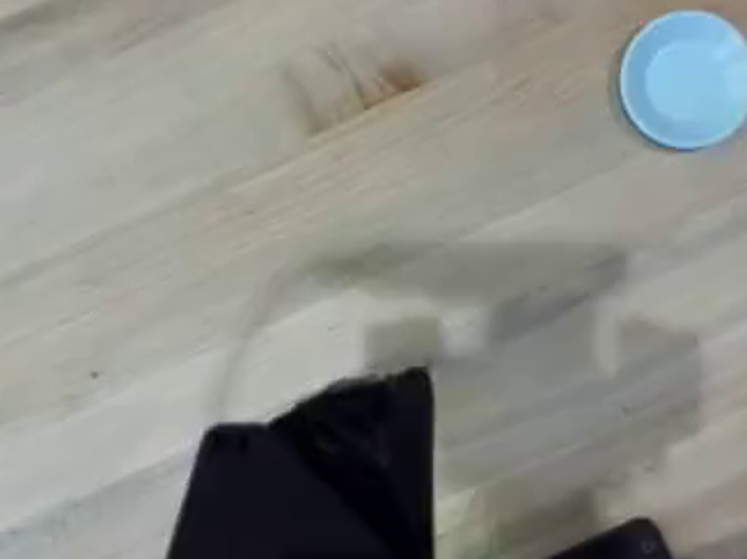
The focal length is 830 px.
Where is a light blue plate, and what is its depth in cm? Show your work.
Position in the image: (690, 65)
Edges: (688, 12), (688, 147)
Span in the image = 147 − 12 = 135 px
Actual span ≈ 7.7 cm
Distance from the camera = focal length × actual span / span in the image = 830 × 7.7 / 135 = 47.3 cm
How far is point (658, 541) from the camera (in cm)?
49.5
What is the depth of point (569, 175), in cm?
49.4
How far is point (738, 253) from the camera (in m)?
0.496
